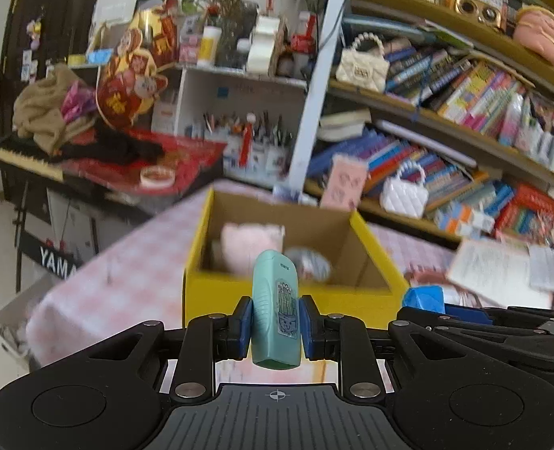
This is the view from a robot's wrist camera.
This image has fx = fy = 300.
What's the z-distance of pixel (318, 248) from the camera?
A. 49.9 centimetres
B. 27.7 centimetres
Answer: A
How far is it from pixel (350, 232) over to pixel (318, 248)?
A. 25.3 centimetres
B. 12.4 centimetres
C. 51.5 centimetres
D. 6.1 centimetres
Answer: D
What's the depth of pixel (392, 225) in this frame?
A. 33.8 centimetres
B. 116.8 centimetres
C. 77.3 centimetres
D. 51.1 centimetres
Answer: C
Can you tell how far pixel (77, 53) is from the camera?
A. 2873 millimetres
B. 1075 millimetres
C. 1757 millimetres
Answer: B
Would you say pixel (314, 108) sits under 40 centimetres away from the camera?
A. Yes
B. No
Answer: B
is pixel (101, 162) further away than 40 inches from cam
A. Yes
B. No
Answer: B
